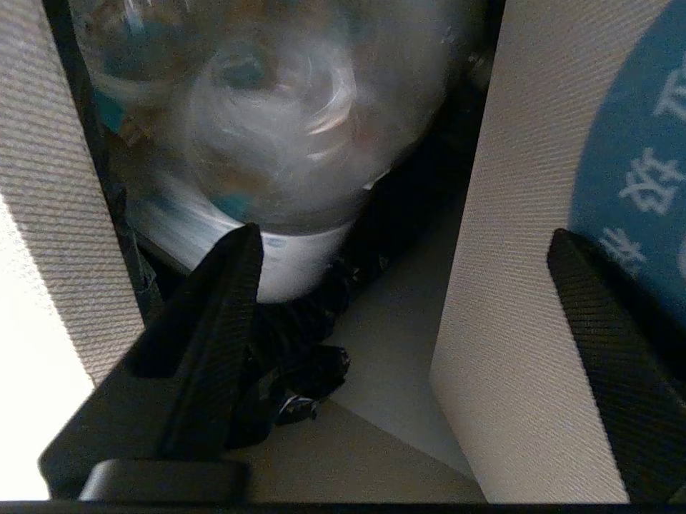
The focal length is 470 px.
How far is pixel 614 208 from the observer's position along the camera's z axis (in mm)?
102

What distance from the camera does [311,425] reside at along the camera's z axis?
0.289 m

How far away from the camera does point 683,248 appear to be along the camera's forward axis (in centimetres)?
8.4

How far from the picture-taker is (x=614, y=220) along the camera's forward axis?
10.1 cm

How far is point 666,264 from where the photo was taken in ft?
0.282

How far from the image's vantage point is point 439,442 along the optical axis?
285mm

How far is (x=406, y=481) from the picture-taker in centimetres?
26.7

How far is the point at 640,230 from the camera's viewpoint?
3.71 inches

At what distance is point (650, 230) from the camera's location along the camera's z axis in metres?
0.092
